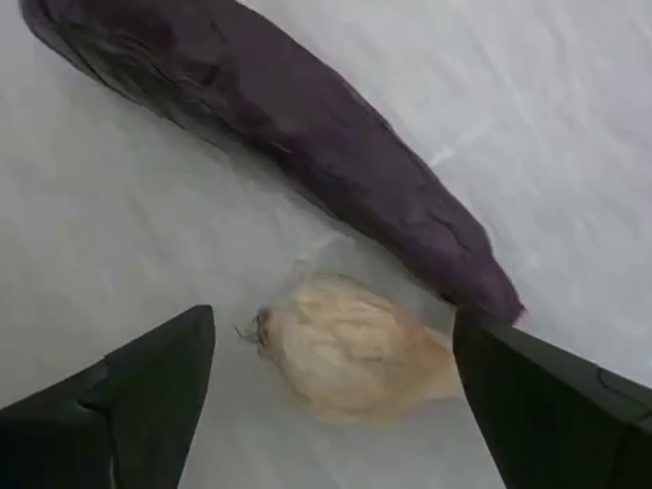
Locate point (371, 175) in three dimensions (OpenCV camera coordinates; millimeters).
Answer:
(12, -18, 115)

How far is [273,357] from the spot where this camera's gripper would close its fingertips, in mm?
30

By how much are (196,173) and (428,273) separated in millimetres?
79

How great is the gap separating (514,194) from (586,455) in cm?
8.6

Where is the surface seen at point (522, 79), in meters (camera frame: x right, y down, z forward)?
(0.061, -0.051, 0.140)

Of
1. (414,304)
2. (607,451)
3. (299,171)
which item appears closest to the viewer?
(607,451)

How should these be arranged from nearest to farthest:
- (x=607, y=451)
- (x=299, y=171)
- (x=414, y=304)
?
(x=607, y=451)
(x=299, y=171)
(x=414, y=304)

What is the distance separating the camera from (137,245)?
14.0 centimetres

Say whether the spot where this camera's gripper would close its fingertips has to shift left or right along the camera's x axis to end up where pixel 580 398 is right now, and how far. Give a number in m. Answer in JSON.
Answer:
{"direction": "right", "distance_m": 0.035}

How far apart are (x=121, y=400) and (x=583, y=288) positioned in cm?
12.8

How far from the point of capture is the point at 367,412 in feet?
0.412

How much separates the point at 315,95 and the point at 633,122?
0.098 m

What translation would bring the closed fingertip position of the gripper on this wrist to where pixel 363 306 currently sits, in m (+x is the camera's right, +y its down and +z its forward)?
(0.007, -0.002, 0.017)

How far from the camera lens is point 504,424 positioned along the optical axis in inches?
3.44

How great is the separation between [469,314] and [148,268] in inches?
3.84

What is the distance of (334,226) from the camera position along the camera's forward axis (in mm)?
138

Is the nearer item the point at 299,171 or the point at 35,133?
the point at 299,171

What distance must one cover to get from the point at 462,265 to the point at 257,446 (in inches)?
3.21

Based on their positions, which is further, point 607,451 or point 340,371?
point 340,371

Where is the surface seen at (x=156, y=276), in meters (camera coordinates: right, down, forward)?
(-0.055, 0.010, 0.139)

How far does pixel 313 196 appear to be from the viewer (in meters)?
0.119

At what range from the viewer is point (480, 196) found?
0.138 metres

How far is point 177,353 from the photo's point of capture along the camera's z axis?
7.8 cm

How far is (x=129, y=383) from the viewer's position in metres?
0.064

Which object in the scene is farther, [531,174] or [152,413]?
[531,174]

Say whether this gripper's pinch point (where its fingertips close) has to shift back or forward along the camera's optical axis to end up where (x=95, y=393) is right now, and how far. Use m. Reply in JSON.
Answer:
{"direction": "back", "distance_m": 0.049}

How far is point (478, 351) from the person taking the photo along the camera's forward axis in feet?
0.316
